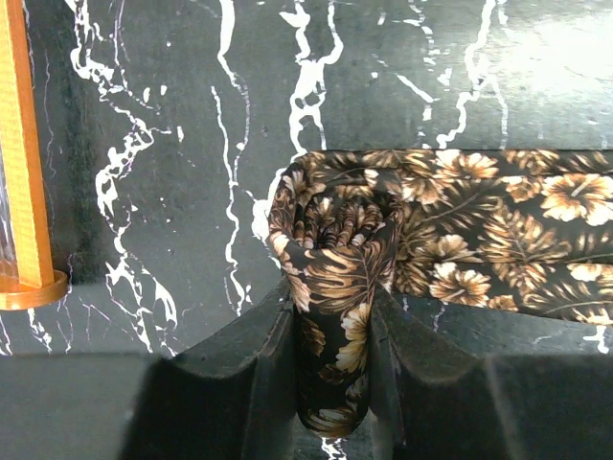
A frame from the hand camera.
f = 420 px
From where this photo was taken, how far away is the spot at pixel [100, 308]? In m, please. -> Looks like 0.281 metres.
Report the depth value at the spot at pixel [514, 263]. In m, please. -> The depth is 0.160 metres.
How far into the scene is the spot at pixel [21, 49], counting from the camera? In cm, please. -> It's 23.0 centimetres away.
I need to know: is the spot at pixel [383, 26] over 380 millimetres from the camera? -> Nope
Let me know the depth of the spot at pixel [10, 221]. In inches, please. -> 10.5 inches from the camera.
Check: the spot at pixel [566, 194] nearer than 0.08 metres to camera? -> Nope
